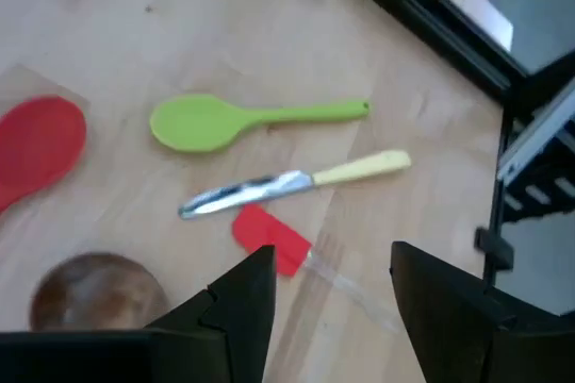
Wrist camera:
Prompt: Please say distance from gripper finger tip until the red spoon at pixel (14,160). Roughly is fine. Spell it out.
Response: nineteen centimetres

Prompt: What would it take, sideways and vertically, for the arm to point at the green spoon at pixel (243,117)? Roughly is fine. Spell it out.
Response: left by five centimetres, up by two centimetres

Prompt: Work out how far the gripper fingertips are from the cream-handled knife at pixel (295,183). Roughly is fine. Spell it out.
Response: seventeen centimetres

Prompt: What's the distance to the green spoon at pixel (243,117) from the camera position? Roughly is fine. Spell it out.
Response: twenty-six centimetres

